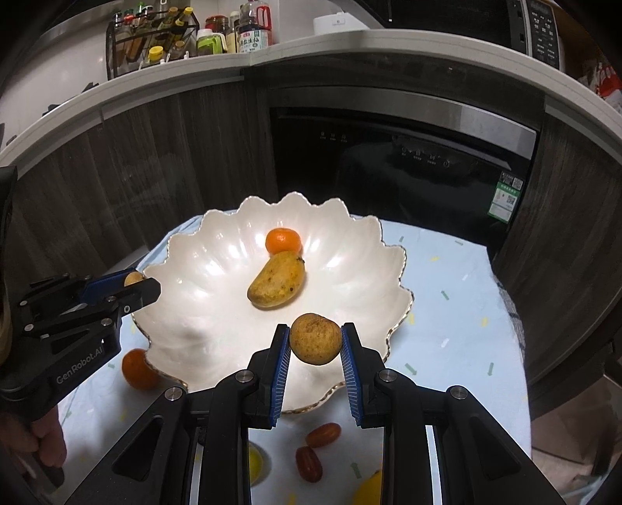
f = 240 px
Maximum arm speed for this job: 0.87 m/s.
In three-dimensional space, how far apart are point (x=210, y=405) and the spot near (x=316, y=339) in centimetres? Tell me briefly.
Close to 5.3 centimetres.
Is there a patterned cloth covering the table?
Yes, there is.
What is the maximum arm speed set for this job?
0.87 m/s
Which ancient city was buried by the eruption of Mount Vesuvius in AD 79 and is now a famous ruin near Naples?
Pompeii
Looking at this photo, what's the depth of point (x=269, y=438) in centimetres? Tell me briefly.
16.6 centimetres, roughly.
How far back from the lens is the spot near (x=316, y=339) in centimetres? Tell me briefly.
10.1 centimetres from the camera.
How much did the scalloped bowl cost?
The photo doesn't show what the bowl cost, so I can't tell.
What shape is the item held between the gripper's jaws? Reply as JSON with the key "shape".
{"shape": "round"}
